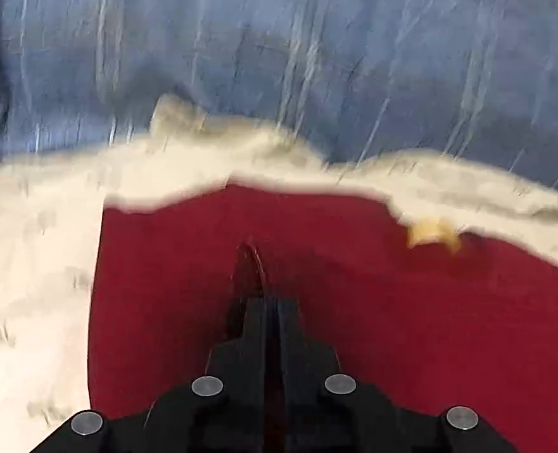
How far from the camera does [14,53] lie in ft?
0.95

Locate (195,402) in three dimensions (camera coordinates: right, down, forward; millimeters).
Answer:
(-16, 35, 71)

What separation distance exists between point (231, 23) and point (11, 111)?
226 millimetres

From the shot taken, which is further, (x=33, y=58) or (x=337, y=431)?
(x=33, y=58)

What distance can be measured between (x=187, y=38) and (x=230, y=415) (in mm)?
360

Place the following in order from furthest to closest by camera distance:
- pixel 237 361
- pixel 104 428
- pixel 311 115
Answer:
pixel 311 115 → pixel 237 361 → pixel 104 428

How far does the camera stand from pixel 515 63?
37.2 centimetres

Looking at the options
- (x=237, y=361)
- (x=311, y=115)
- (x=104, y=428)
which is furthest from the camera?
(x=311, y=115)

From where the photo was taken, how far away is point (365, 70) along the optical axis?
37.3cm

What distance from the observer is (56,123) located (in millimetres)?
331

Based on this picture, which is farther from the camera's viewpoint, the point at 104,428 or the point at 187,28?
the point at 187,28

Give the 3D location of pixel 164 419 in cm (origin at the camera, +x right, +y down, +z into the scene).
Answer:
(-2.1, 3.7, 6.5)

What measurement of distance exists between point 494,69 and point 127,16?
15.90 inches

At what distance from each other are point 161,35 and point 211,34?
50 mm

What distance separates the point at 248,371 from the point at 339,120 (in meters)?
0.36

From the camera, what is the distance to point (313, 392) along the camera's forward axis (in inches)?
3.06

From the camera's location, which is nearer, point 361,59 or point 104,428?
point 104,428

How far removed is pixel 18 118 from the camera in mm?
290

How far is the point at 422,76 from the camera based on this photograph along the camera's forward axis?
14.89 inches

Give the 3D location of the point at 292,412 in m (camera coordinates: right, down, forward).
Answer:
(0.003, 0.037, 0.072)

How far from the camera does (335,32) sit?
1.156 ft

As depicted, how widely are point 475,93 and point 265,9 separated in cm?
25.1

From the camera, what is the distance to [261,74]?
1.206ft
